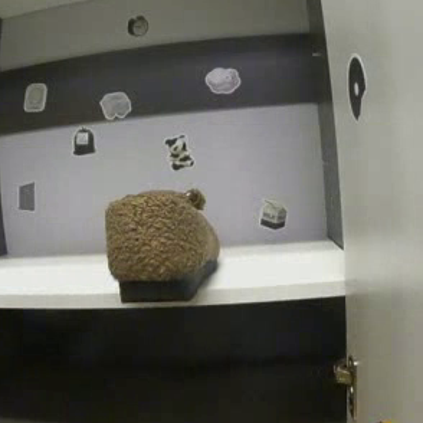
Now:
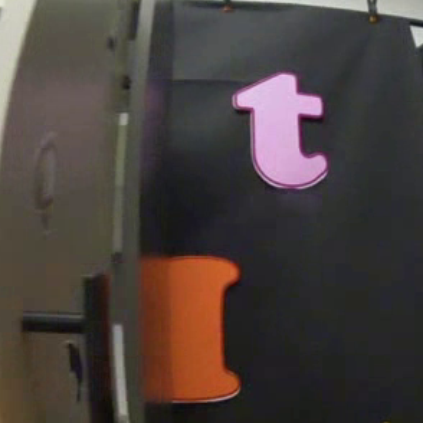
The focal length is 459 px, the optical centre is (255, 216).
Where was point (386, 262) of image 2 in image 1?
out of view
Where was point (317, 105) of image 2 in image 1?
out of view
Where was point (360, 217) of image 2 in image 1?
out of view
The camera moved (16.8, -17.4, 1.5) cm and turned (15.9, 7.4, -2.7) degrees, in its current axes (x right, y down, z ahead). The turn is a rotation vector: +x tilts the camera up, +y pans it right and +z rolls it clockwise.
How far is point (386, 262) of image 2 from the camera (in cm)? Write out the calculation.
Match in image 1: out of view, so can't triangulate
Depth by eye ≈ 86.8 cm
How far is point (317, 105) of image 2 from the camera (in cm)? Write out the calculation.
Match in image 1: out of view, so can't triangulate
Depth by eye ≈ 95.0 cm
